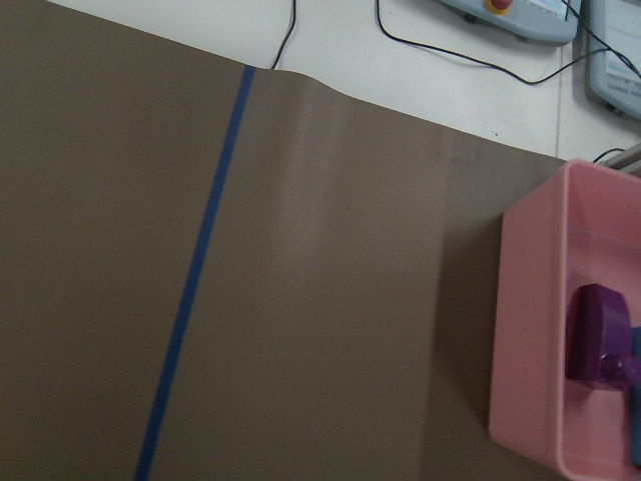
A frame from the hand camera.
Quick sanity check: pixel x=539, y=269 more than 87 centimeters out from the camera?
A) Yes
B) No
B
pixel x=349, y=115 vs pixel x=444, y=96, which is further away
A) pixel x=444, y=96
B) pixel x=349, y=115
A
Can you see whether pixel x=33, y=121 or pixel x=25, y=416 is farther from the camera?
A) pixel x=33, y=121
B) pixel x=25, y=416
A
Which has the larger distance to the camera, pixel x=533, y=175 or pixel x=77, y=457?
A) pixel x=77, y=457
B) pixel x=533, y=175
B
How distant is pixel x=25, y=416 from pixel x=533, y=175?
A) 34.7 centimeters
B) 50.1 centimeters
B
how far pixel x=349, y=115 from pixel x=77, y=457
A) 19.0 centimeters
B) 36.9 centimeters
B
